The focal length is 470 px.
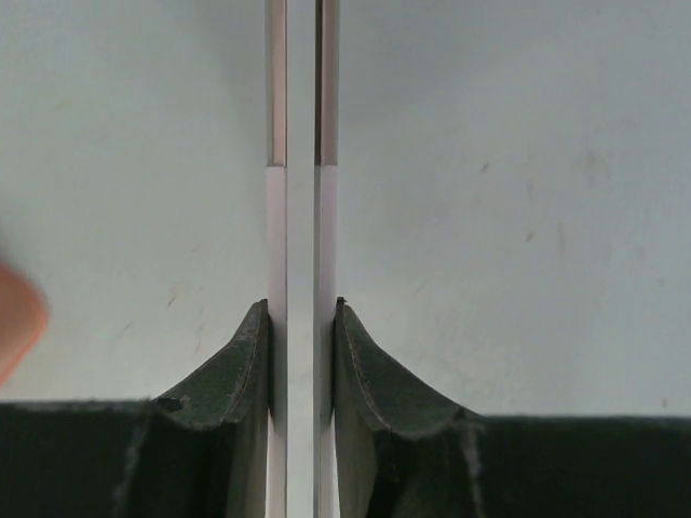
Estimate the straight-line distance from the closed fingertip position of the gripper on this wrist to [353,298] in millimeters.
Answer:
56

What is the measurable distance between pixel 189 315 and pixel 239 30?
11.9cm

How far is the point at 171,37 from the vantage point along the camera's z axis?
0.510 feet

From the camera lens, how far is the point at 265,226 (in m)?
0.187

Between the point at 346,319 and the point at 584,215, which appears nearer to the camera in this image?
the point at 346,319

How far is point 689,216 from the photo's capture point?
0.193 m

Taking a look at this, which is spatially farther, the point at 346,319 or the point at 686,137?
the point at 686,137

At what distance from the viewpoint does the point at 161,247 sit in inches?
7.44

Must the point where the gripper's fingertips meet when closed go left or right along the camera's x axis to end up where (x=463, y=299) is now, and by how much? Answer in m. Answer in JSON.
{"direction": "right", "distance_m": 0.064}

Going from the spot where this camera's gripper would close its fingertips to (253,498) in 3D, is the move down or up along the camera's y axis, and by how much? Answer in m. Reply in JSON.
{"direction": "down", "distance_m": 0.025}

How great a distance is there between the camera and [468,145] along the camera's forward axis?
177 mm

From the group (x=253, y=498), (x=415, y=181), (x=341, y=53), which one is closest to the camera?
(x=253, y=498)

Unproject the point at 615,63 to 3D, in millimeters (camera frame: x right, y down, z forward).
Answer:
(93, -68, 167)

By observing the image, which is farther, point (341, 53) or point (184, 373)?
point (184, 373)

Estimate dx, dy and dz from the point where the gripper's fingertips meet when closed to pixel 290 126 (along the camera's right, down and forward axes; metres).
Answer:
(-0.006, -0.065, 0.018)

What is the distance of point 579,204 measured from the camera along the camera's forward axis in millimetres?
189

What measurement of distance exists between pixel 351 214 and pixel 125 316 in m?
0.112

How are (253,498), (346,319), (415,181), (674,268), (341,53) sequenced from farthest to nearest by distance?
(674,268)
(415,181)
(341,53)
(346,319)
(253,498)

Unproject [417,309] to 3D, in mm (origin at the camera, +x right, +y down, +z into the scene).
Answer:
(31, 22, 206)

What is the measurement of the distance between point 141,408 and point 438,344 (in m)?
0.191

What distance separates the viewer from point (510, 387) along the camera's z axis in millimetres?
227

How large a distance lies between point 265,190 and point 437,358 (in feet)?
0.361

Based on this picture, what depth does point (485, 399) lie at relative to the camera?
0.752ft

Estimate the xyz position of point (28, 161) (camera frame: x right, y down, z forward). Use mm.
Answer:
(-124, -38, 171)

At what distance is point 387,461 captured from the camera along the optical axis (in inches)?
2.01

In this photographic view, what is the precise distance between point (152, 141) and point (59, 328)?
0.102 meters

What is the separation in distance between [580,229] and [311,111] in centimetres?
11.7
